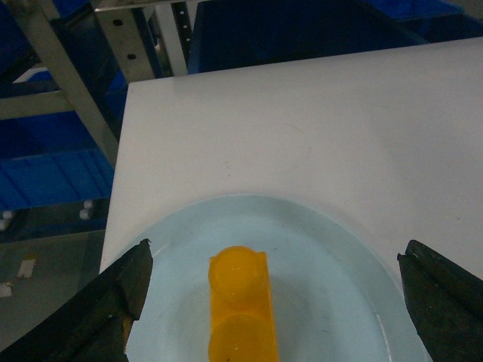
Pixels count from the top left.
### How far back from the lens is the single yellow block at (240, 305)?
approx. 135 millimetres

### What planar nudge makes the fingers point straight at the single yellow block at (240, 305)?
left 12 millimetres, then down 44 millimetres

